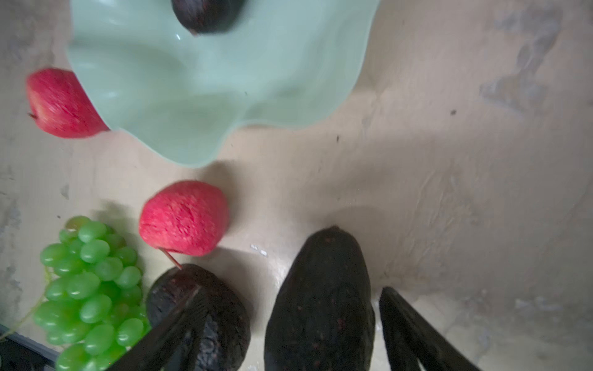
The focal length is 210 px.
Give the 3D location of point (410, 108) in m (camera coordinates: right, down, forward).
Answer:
(0.076, -0.045, 0.136)

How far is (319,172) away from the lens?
153 mm

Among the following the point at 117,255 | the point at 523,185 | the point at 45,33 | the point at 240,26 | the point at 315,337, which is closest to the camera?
the point at 315,337

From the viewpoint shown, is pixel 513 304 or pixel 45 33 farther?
pixel 45 33

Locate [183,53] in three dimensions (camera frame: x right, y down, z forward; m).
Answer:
(-0.094, -0.103, 0.179)

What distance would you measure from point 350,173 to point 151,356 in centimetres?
13.0

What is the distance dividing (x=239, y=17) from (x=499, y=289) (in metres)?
0.249

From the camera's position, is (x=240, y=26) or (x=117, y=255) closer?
(x=240, y=26)

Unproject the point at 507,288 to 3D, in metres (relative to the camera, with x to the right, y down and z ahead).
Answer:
(0.123, 0.057, 0.119)

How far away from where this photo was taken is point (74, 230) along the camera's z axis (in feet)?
0.621

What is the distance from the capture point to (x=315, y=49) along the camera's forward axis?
0.146 meters

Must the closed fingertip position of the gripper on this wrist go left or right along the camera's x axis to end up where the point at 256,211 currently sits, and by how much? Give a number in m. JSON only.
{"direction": "left", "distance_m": 0.028}

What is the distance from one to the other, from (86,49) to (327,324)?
215mm

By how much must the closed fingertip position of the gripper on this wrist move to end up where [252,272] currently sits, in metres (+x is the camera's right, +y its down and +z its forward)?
(-0.032, 0.017, 0.074)

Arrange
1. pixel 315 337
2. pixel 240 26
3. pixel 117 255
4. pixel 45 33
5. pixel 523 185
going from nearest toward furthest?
pixel 315 337
pixel 523 185
pixel 240 26
pixel 117 255
pixel 45 33

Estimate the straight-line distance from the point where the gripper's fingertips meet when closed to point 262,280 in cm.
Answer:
7.8

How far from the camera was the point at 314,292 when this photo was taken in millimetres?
100

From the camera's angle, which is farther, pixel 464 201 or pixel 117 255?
pixel 117 255

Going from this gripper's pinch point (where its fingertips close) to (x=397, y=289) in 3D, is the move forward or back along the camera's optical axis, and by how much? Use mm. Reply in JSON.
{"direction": "forward", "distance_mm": 42}

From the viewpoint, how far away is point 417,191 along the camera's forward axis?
134 millimetres

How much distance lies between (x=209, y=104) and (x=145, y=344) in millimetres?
144

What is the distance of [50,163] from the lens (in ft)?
0.831

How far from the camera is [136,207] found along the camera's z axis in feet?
0.683

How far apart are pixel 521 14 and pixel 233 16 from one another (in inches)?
7.46

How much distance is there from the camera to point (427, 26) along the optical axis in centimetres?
13.3

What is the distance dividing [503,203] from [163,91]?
0.776 ft

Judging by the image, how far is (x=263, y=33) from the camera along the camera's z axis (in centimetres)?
16.3
